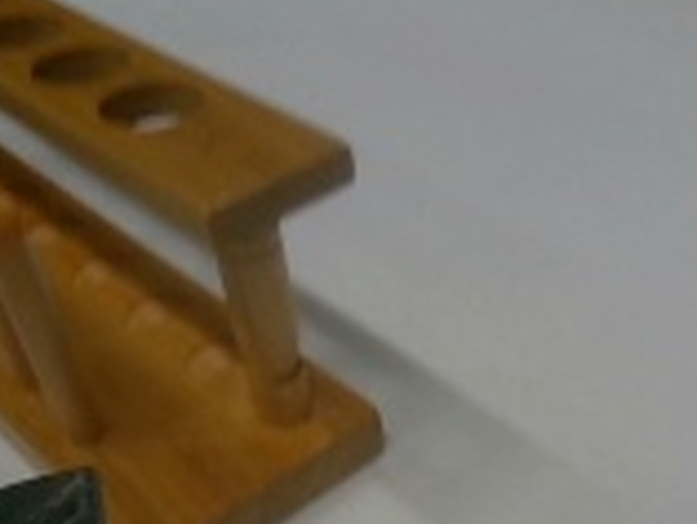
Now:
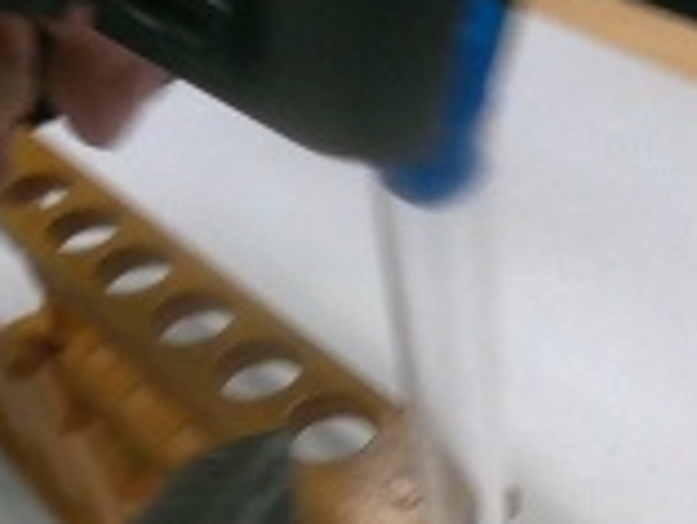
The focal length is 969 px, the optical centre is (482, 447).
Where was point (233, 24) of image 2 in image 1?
moved
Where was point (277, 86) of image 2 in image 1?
moved
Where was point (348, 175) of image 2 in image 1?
[246, 34]
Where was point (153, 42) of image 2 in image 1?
moved
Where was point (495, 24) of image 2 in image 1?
moved
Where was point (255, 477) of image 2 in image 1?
on the gripper
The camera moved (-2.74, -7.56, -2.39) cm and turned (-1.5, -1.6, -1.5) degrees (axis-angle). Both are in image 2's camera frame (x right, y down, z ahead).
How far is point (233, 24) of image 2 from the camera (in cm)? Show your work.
In image 1: it moved, so can't triangulate
Depth by eye: about 9.5 cm
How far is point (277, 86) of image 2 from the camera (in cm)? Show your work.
In image 1: it moved, so can't triangulate
Depth by eye: about 9.8 cm
